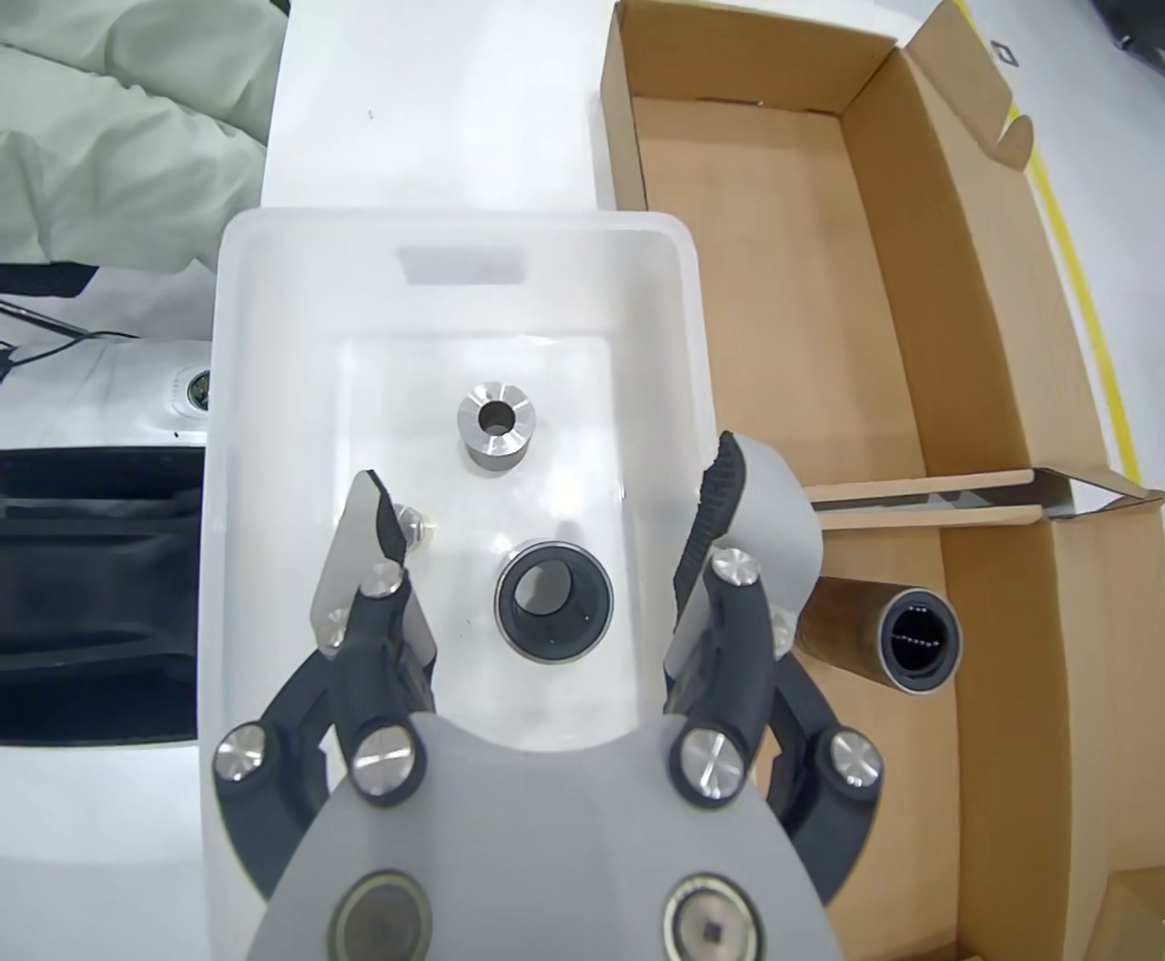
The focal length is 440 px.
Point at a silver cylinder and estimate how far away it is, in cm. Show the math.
Position in the image: (863, 635)
Edge pixels: (867, 677), (898, 584)
Size in the image = sqrt((898 - 867)^2 + (677 - 584)^2) = 98 px
Real size ≈ 4.9 cm
Depth = focal length * real size / size in the image = 440 * 4.9 / 98 = 22.0 cm
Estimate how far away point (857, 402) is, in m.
0.298
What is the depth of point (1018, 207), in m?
0.372
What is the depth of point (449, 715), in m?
0.237
